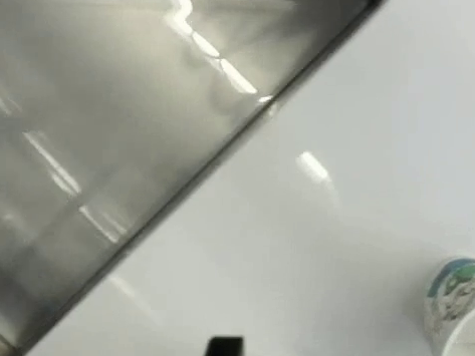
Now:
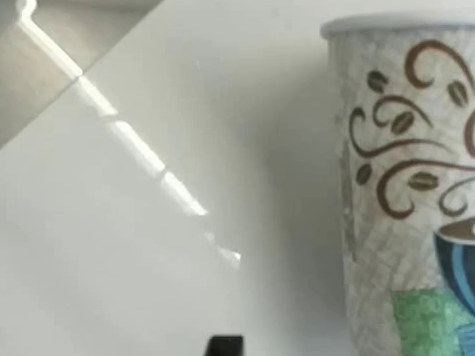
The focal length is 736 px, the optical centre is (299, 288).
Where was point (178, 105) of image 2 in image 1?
[328, 137]
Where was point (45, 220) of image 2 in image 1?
[248, 211]
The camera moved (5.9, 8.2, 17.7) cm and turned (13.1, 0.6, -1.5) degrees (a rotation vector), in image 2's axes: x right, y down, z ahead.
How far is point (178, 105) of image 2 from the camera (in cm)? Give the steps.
Same point in image 1: (328, 137)
Lens distortion: small
With the camera's turn undone = (328, 137) rotated by (-13.1, -0.6, 1.5) degrees = (321, 308)
Disparity in y = 308 - 105 = 203 px
Pixels from centre = 308 - 288 = 20 px
Depth = (focal length * move down - pixels from centre * move ahead) / disparity = (736 * 8.2 - 20 * 17.7) / 203 = (6035.2 - 354) / 203 = 5681.2 / 203 = 28.0 cm
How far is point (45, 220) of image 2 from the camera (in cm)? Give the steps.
Same point in image 1: (248, 211)
Lens distortion: small
With the camera's turn undone = (248, 211) rotated by (-13.1, -0.6, 1.5) degrees = (240, 379)
Disparity in x = 240 - 45 = 195 px
Pixels from centre = 240 - 299 = -59 px
Depth = (focal length * move right - pixels from centre * move ahead) / disparity = (736 * 5.9 - (-59) * 17.7) / 195 = (4342.4 - (-1044.3)) / 195 = 5386.7 / 195 = 27.6 cm
